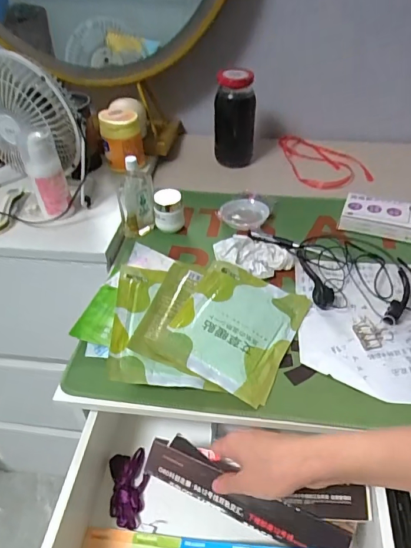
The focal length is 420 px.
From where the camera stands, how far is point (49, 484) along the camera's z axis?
1089 millimetres

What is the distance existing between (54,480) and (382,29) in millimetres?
1225

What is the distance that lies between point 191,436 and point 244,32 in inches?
21.48

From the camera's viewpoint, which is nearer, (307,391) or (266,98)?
(307,391)

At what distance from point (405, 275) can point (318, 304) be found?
12.4cm

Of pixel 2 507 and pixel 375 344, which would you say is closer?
pixel 375 344

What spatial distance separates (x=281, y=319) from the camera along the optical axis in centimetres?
46.9

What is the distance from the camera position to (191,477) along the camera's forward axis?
0.401 metres

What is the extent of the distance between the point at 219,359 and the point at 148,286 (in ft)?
0.424

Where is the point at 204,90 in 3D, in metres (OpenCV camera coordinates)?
(-0.002, -0.322, 0.776)

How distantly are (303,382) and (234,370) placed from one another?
0.235ft

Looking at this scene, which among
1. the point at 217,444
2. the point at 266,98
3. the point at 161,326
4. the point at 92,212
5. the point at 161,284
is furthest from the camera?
the point at 266,98

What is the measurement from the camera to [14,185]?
2.179ft

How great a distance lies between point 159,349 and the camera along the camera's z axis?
407mm

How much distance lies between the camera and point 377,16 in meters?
0.659

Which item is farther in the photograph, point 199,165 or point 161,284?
point 199,165

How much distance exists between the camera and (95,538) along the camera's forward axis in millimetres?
401

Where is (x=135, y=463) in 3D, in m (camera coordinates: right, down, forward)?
(-0.080, 0.217, 0.463)

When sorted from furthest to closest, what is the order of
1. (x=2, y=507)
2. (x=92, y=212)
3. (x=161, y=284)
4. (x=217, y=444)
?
(x=2, y=507) → (x=92, y=212) → (x=161, y=284) → (x=217, y=444)

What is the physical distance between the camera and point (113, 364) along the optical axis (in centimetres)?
39.3

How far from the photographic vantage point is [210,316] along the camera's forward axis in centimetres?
44.4

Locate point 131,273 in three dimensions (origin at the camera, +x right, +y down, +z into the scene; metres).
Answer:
(-0.086, 0.000, 0.490)

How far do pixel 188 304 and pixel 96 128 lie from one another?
1.409 feet
